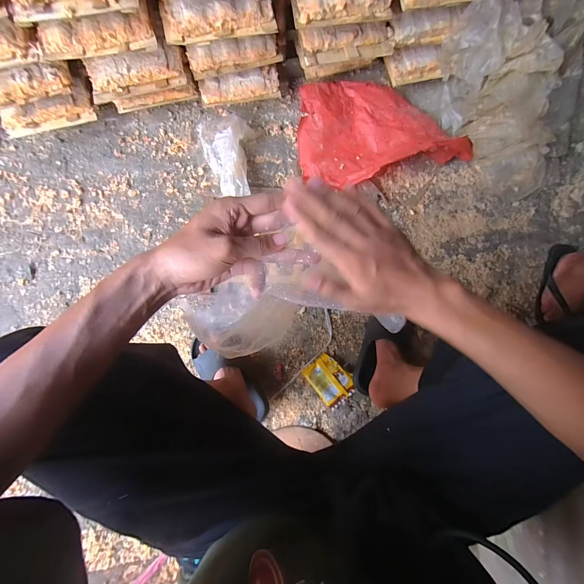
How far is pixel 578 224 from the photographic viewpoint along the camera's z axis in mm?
817

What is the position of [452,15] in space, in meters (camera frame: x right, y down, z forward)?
(0.397, -0.685, 0.661)

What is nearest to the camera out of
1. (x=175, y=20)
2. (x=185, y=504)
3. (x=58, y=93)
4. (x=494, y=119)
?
(x=185, y=504)

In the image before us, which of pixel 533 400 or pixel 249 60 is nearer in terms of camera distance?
pixel 533 400

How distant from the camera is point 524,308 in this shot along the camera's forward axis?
80.1cm

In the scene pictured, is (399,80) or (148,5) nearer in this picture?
(148,5)

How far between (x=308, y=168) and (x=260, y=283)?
0.641 meters

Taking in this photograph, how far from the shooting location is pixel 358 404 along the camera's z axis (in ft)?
2.533

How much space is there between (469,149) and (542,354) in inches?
30.14

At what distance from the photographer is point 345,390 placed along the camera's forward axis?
0.764 meters

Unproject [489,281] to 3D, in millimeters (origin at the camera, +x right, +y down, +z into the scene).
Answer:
(594, -33, 805)

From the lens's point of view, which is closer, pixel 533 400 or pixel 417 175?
pixel 533 400

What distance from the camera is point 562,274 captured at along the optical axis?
78.3 cm

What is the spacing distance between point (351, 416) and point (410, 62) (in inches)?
39.19

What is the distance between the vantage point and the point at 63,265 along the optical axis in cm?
74.1

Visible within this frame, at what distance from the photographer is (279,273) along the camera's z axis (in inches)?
10.47

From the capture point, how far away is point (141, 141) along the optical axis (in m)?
0.783

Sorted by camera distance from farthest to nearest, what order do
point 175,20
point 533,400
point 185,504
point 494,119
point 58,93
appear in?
point 494,119, point 58,93, point 175,20, point 185,504, point 533,400

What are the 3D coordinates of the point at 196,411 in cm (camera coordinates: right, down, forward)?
(-14.6, 18.4, 41.0)

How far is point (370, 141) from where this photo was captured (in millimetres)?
782

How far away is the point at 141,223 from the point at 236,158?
0.326 metres

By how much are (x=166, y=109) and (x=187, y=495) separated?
952mm

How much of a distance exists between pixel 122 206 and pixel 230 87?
0.444m
